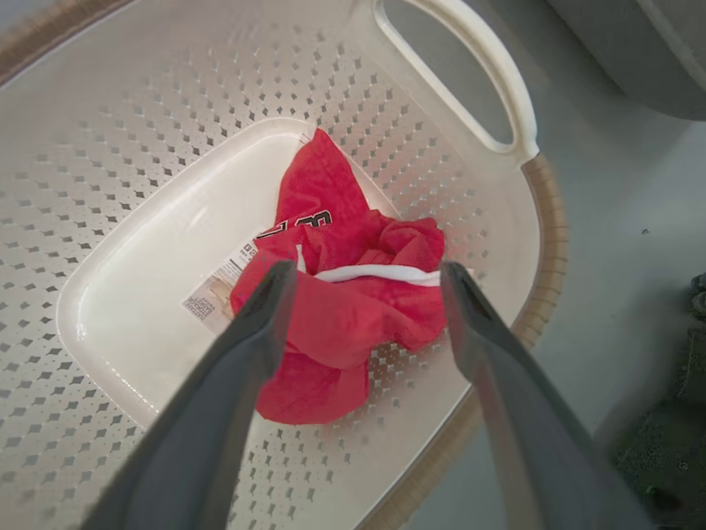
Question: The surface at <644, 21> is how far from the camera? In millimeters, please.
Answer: 253 mm.

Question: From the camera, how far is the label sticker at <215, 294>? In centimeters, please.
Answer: 28.5 cm.

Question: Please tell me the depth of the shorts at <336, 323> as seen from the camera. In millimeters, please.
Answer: 193 mm.

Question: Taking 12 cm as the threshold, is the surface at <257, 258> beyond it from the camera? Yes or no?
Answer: Yes.

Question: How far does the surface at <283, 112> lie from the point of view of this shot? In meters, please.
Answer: 0.271 m.

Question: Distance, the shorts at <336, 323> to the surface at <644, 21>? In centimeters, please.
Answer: 32.1 cm.

